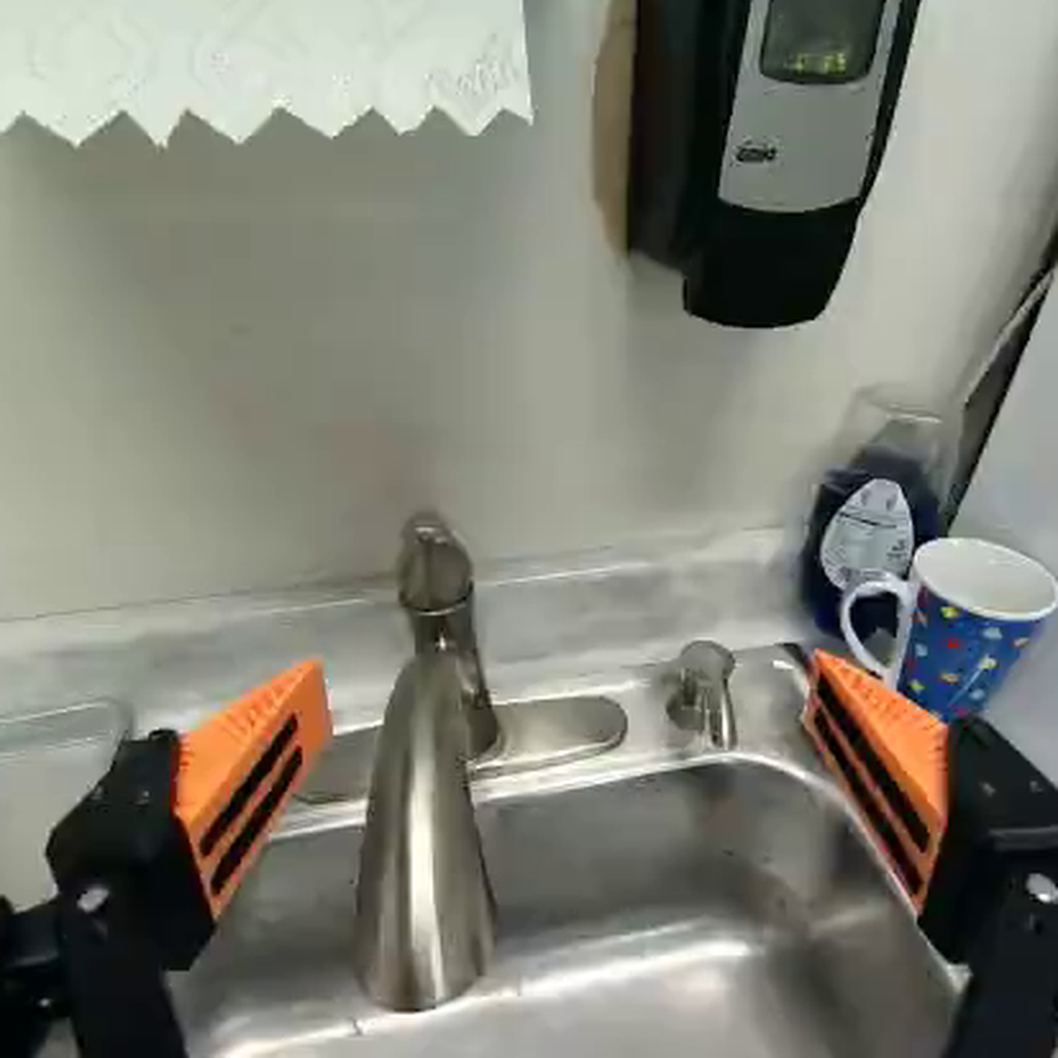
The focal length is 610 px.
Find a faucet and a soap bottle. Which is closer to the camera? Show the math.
Faucet: pixel (421, 882), depth ≈ 21.0 cm
Soap bottle: pixel (877, 511), depth ≈ 45.2 cm
Comparison: 21.0 < 45.2
Closer to the camera: faucet
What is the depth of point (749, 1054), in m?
0.471
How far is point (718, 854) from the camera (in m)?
0.499
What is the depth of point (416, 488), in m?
0.461
